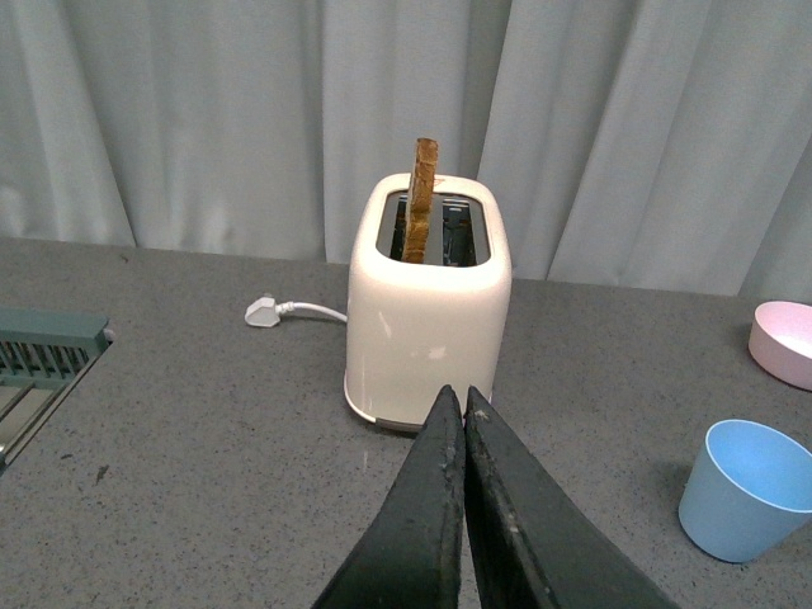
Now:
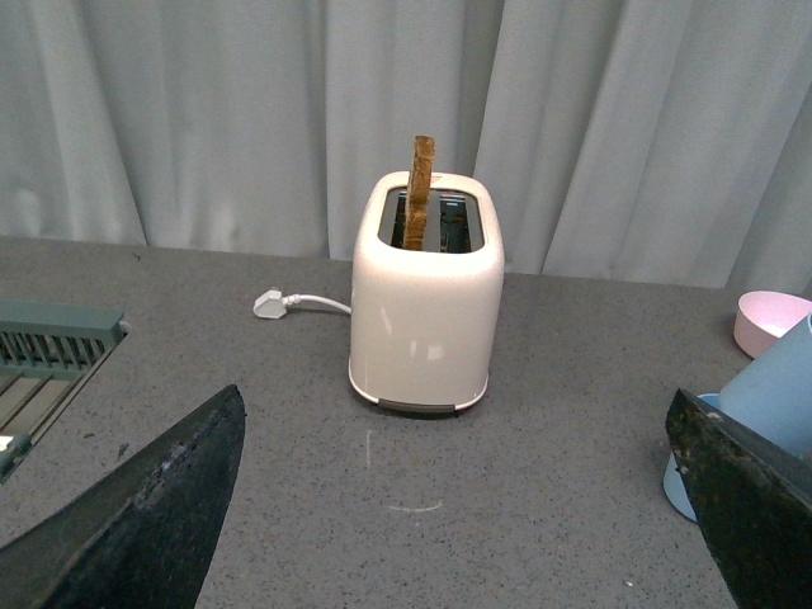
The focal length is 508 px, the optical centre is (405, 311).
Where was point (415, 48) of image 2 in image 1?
[417, 42]
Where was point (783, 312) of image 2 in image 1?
[802, 325]
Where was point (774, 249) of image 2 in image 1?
[791, 256]
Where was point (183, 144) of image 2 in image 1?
[172, 141]
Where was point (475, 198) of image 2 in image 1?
[479, 204]
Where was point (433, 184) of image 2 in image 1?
[435, 188]
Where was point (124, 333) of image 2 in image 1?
[109, 341]
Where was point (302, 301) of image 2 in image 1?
[296, 309]
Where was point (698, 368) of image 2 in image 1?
[712, 383]
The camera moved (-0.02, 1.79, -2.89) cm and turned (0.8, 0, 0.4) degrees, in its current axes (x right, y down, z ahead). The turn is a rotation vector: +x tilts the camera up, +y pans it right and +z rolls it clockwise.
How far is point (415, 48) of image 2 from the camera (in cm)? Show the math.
Match in image 1: (417, 42)
Lens distortion: small
Without the rotation = (417, 42) rotated by (-0.8, 0, -0.4) degrees = (415, 51)
Shift in y = 51 - 48 = 3 px, too small to triangulate
Estimated depth ~ 56.1 cm
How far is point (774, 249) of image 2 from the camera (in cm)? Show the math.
Match in image 1: (791, 256)
Lens distortion: small
Without the rotation = (791, 256) rotated by (-0.8, 0, -0.4) degrees = (790, 260)
Shift in x = 790 - 774 = 16 px
Pixels from centre = 790 - 405 = 385 px
Depth = (focal length * move right - pixels from centre * move ahead) / shift = (508 * (-0.02) - 385 * (-2.89)) / 16 = (-10.16 - (-1112.65)) / 16 = 1102.49 / 16 = 68.9 cm
